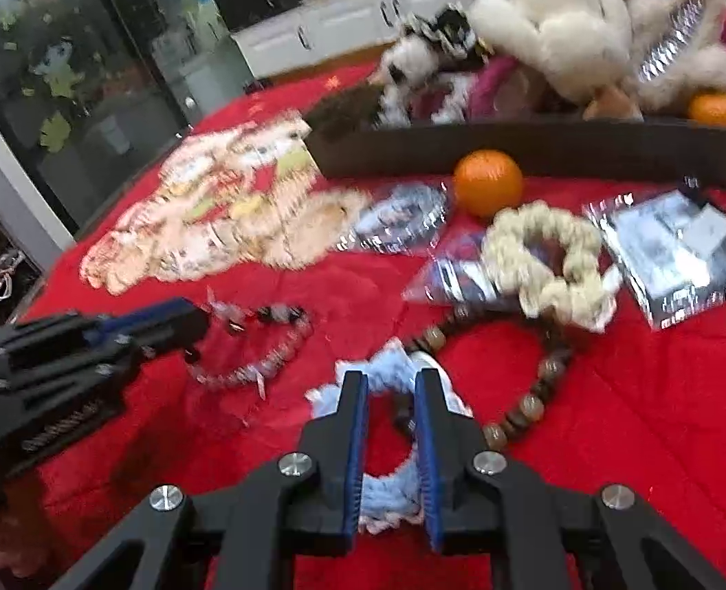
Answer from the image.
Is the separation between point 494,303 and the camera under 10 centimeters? No
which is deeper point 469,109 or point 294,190 Point 294,190
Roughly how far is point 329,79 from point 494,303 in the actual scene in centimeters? About 45.9 centimeters
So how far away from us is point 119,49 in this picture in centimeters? About 143.0 centimeters
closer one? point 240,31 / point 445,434 Point 445,434
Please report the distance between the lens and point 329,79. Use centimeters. About 50.9 centimeters
